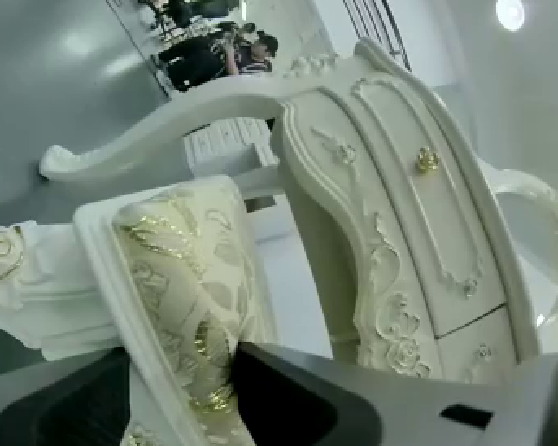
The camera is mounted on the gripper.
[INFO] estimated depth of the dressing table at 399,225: 31.8 centimetres
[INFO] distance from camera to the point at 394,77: 38.5 centimetres
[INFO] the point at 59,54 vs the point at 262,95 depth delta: 12.2 centimetres
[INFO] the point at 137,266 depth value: 7.1 centimetres
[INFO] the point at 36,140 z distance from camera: 38.4 centimetres
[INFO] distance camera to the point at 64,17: 57.7 centimetres
